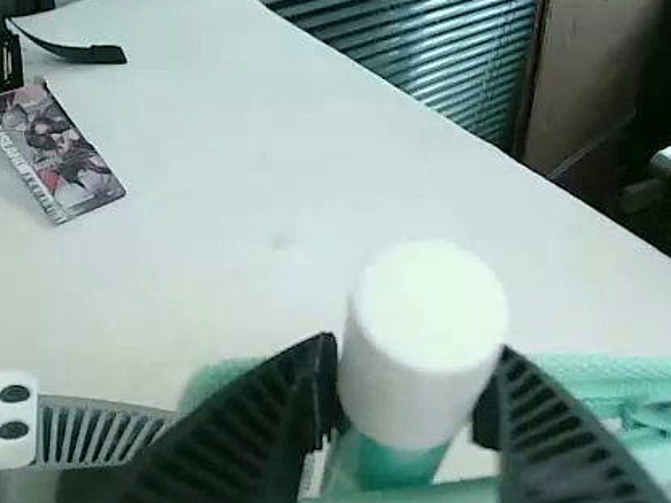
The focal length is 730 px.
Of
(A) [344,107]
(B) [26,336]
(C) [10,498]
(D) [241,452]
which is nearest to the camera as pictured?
(D) [241,452]

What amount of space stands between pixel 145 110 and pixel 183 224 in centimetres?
13.0

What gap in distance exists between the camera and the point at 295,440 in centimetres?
11.1

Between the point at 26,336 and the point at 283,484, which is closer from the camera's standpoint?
the point at 283,484

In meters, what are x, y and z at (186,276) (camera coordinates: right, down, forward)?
(-0.089, 0.015, 0.446)

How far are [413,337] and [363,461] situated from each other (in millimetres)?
32

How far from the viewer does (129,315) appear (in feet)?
1.390

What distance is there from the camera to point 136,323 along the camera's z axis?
0.419m

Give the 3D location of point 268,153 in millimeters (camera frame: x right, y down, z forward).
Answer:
(-48, -71, 532)

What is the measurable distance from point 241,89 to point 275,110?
38 millimetres

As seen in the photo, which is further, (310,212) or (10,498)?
(310,212)

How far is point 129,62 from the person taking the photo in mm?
603

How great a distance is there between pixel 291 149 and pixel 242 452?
0.450 m

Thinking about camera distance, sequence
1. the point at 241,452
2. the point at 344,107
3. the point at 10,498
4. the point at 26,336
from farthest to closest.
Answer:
1. the point at 344,107
2. the point at 26,336
3. the point at 10,498
4. the point at 241,452

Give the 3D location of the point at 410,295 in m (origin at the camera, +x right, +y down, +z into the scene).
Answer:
(0.012, 0.007, 0.120)

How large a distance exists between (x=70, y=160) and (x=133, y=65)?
144mm

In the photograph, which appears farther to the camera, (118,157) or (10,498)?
(118,157)

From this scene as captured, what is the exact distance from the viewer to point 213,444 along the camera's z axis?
0.101m

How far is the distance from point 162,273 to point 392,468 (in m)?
0.334

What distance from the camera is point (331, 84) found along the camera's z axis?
60.6cm

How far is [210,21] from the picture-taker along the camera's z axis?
0.663 m

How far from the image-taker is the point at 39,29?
62.5 centimetres

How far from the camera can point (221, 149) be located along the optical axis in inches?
20.97
